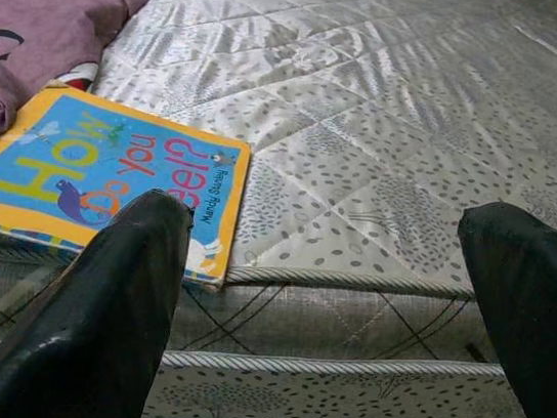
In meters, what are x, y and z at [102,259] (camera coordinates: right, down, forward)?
(-0.027, 0.008, 0.066)

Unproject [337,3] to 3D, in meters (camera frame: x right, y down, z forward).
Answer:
(0.117, -0.406, 0.797)

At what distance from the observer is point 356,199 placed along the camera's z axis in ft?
1.232

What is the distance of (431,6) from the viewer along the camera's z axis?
905 mm

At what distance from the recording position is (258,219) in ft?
1.116

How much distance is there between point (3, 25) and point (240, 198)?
36.3cm

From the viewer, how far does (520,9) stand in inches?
40.03

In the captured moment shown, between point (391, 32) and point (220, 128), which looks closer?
point (220, 128)

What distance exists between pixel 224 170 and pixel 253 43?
0.310m

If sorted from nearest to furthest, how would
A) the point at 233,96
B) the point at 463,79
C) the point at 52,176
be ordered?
the point at 52,176 < the point at 233,96 < the point at 463,79

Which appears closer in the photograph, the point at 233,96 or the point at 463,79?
the point at 233,96

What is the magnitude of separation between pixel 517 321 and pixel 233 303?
0.236m

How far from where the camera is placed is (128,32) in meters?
0.565

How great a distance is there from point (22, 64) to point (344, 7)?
1.940 feet

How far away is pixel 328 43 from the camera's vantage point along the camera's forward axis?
641mm

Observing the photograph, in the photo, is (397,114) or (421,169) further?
(397,114)

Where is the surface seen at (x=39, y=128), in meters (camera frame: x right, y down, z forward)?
(-0.191, -0.065, 0.336)

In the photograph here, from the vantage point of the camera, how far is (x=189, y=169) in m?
0.358

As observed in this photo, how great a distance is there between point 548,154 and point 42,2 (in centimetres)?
66.2

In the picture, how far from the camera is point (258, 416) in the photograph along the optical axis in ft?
1.297

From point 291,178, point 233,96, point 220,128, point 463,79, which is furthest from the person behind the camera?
point 463,79

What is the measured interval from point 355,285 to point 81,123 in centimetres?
26.5

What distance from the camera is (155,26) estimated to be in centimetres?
59.2
